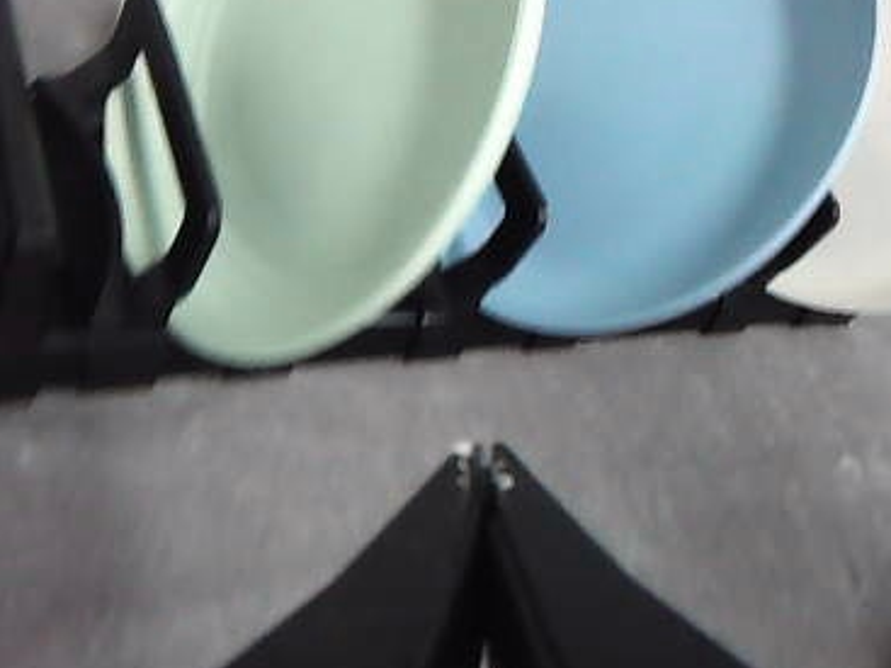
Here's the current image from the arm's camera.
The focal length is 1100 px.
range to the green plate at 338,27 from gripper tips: 26.8 cm
